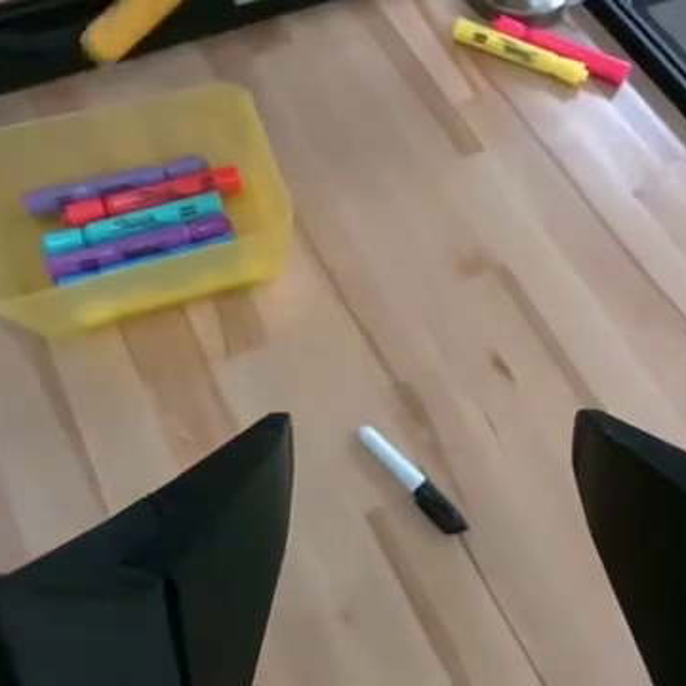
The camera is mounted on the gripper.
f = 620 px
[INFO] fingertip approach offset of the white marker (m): 0.212
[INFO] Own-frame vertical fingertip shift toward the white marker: down
